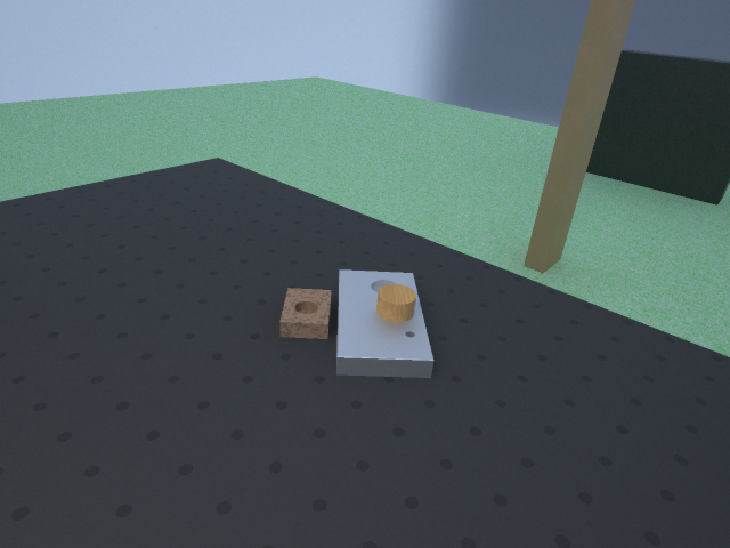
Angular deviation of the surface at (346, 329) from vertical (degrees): 90
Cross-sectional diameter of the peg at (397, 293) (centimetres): 3.7
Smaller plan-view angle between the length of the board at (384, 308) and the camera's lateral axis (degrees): 88
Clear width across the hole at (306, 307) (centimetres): 2.3
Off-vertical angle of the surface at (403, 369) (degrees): 0
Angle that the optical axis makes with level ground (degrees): 29
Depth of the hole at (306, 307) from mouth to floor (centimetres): 1.0
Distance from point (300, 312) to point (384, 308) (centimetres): 8.8
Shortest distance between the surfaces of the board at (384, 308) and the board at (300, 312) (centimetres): 0.8
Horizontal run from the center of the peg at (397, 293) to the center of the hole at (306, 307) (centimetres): 8.7
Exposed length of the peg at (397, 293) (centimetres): 2.0
